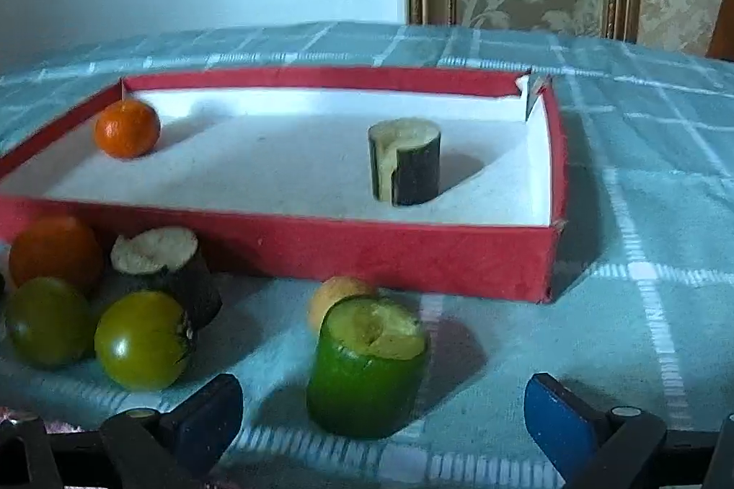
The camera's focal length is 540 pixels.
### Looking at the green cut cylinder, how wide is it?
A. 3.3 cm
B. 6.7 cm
A.

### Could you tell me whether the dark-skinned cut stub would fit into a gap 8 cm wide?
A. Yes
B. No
A.

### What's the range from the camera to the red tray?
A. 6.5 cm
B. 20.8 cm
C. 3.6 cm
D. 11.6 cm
B.

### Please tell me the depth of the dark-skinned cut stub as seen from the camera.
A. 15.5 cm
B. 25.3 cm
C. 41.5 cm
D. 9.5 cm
B.

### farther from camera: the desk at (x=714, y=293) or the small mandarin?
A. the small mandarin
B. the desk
A.

